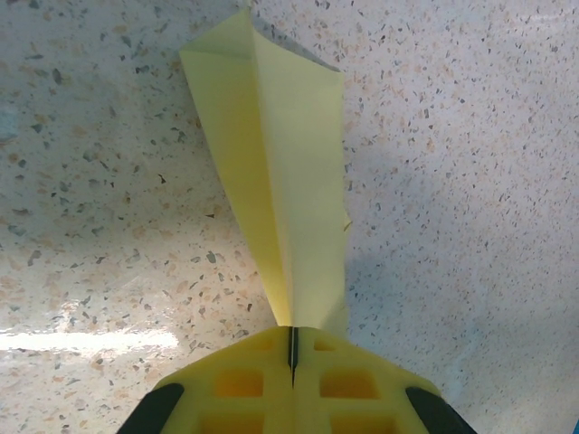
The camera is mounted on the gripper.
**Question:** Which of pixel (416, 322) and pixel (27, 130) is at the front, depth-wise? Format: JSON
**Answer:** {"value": "pixel (27, 130)"}

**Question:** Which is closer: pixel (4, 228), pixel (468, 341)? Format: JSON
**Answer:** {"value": "pixel (4, 228)"}

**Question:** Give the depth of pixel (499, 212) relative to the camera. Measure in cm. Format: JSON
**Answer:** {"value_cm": 23.3}

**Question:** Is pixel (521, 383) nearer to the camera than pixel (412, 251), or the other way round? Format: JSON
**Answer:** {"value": "pixel (412, 251)"}

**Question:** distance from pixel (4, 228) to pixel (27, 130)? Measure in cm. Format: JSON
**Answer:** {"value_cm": 2.8}

